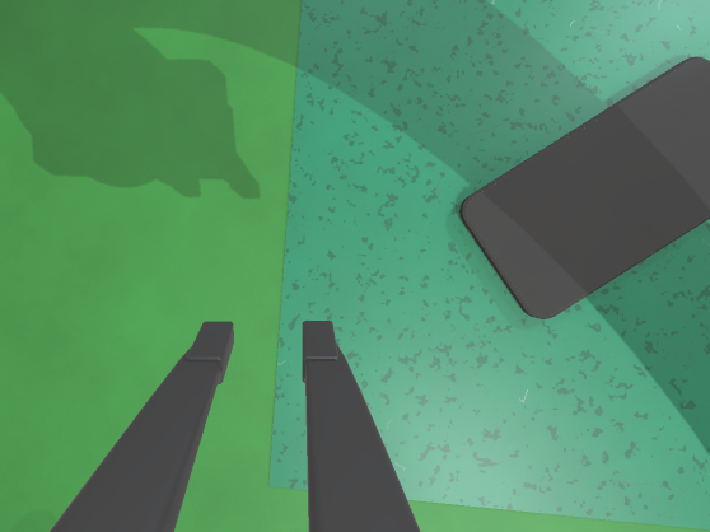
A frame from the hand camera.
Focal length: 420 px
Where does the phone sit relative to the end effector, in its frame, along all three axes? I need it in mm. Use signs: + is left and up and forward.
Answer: [-167, 26, 98]
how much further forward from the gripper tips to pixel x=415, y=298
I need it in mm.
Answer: 93
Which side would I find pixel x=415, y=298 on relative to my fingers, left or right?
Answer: right
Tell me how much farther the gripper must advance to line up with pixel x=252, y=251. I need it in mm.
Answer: 108
